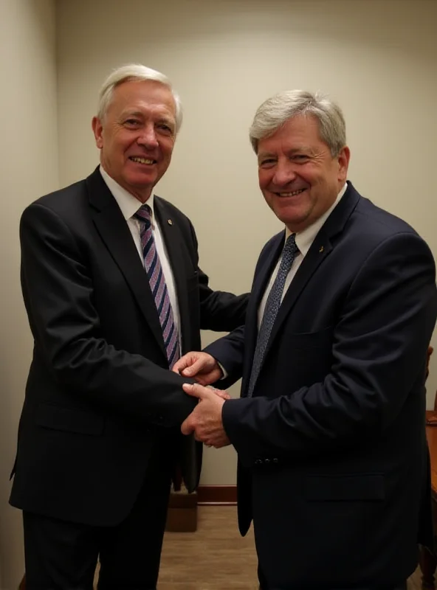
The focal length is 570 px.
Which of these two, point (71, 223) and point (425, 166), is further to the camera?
point (425, 166)

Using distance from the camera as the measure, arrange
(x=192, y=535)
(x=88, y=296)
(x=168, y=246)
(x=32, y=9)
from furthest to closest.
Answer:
(x=192, y=535) → (x=32, y=9) → (x=168, y=246) → (x=88, y=296)

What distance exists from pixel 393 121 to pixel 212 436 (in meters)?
2.28

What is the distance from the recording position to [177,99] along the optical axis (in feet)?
5.86

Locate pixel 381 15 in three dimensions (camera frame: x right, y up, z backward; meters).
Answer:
(0.86, 1.47, -3.01)

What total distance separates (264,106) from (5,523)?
1.71m

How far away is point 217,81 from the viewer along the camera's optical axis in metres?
3.03

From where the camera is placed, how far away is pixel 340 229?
1.39 meters

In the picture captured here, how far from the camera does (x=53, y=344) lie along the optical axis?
1.44 meters

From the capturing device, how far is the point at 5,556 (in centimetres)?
211

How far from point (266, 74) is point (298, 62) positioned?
18cm

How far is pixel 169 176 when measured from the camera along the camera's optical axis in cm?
310

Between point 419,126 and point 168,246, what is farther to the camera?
point 419,126

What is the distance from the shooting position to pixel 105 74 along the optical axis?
302 cm

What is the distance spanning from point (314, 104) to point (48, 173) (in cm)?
176

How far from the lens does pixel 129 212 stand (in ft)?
5.47

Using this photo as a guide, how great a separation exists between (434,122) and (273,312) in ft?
6.99

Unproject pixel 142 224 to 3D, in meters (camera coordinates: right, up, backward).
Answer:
(-0.23, 0.21, -1.71)

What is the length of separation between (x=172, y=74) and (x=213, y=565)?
247cm

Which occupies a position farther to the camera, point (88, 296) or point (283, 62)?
point (283, 62)

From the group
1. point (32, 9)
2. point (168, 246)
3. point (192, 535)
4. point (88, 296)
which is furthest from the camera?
point (192, 535)

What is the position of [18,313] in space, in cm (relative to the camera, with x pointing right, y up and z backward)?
(-79, -7, -225)

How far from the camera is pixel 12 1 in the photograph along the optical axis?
2.17 meters
